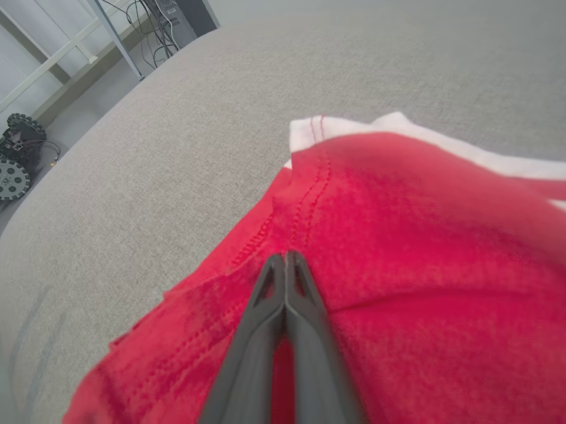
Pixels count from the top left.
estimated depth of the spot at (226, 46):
372 mm
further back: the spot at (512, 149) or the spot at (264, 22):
The spot at (264, 22)
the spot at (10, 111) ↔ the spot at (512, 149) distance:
2211 mm
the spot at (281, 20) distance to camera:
357 mm
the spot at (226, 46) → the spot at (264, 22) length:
58 mm
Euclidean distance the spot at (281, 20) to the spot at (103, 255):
323 mm
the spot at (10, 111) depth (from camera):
1569 mm
